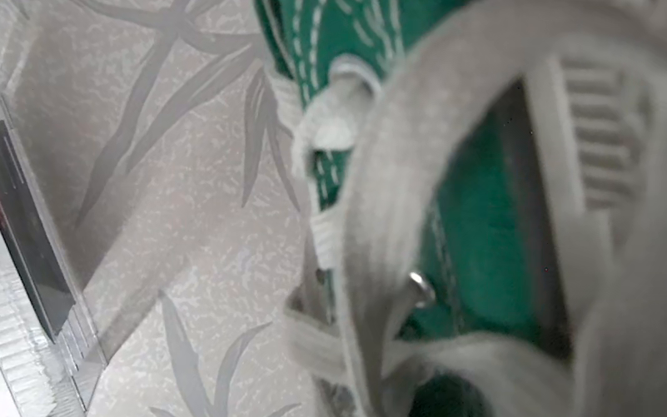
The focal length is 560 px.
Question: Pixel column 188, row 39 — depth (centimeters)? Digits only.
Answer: 69.2

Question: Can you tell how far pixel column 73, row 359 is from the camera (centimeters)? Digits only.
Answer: 67.5

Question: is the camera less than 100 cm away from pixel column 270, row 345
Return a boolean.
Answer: true

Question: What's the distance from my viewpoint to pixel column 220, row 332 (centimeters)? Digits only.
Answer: 78.7

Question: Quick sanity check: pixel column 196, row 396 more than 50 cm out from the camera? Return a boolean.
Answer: true

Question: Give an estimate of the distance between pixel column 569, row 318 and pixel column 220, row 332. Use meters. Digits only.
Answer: 0.763

